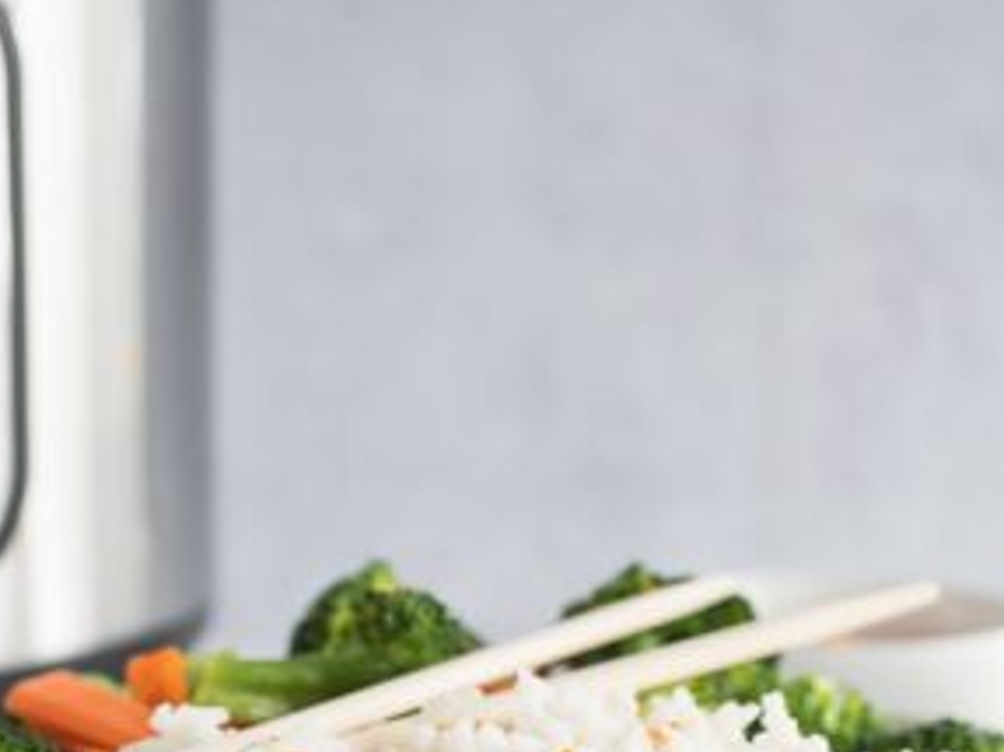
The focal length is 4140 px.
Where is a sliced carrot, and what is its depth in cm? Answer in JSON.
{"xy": [78, 711], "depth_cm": 65.4}
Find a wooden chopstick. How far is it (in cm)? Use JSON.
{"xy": [753, 641], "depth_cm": 65.0}
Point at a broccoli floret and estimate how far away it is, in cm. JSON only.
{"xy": [337, 648], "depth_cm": 69.8}
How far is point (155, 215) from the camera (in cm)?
74.6
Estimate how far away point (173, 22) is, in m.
0.74
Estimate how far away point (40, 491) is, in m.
0.72
